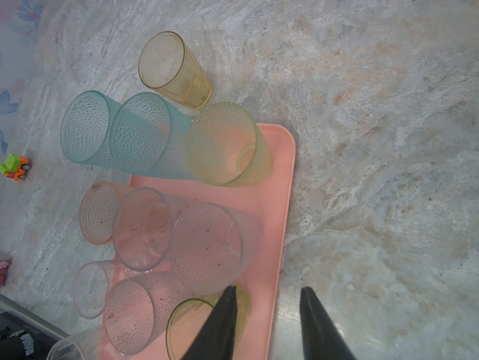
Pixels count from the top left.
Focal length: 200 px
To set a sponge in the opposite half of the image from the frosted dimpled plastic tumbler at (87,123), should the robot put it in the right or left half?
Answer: Right.
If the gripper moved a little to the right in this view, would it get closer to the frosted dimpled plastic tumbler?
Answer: No.
